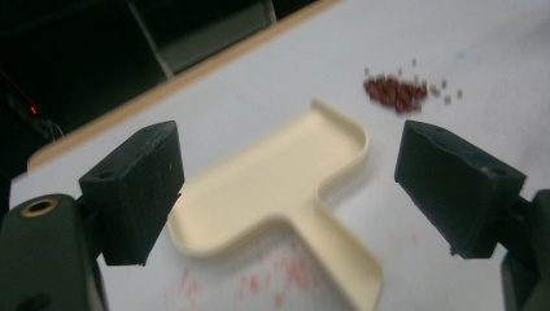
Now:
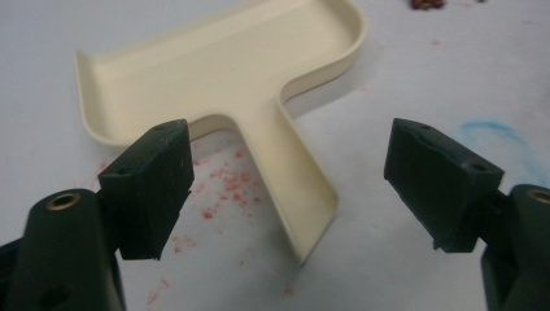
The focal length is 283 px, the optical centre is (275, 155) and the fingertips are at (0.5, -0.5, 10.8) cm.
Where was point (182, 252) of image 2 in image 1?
out of view
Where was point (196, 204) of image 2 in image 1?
[268, 292]
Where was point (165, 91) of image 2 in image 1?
[227, 205]
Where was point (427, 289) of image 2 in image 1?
out of view
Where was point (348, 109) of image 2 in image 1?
[371, 196]
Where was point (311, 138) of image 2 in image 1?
[348, 222]
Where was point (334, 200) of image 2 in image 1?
[377, 267]
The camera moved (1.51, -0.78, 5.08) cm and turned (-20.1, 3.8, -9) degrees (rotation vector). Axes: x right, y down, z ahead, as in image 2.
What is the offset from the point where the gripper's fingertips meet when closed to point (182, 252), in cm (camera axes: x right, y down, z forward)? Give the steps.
Same point in image 1: out of view, so can't triangulate
Depth by eye: about 13.7 cm
Right of the camera = (x - centre x) * depth / focal length = (182 - 275) * 13.7 / 283 = -4.5 cm
Down from the camera = (y - centre y) * depth / focal length = (252 - 155) * 13.7 / 283 = 4.7 cm
Offset = (right, down, depth) - fingertips = (-4.5, 4.7, 13.7) - (0.5, -0.5, 10.8) = (-5.0, 5.2, 2.9) cm
Between the fingers? no
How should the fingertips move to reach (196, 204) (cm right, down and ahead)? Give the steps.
Same point in image 1: (268, 292)
Lens distortion: small
With the camera's turn undone = (268, 292) rotated by (20.1, -3.8, 9) degrees = (239, 180)
Disparity in x = 239 - 196 = 43 px
Pixels from centre = 239 - 275 = -36 px
Depth = (focal length * move right - pixels from centre * move ahead) / disparity = (283 * 1.51 - (-36) * 5.08) / 43 = (427.33 - (-182.88)) / 43 = 610.21 / 43 = 14.2 cm
Right of the camera = (x - centre x) * depth / focal length = (196 - 275) * 14.2 / 283 = -4.0 cm
Down from the camera = (y - centre y) * depth / focal length = (204 - 155) * 14.2 / 283 = 2.5 cm
Offset = (right, down, depth) - fingertips = (-4.0, 2.5, 14.2) - (0.5, -0.5, 10.8) = (-4.5, 3.0, 3.4) cm
Between the fingers? no
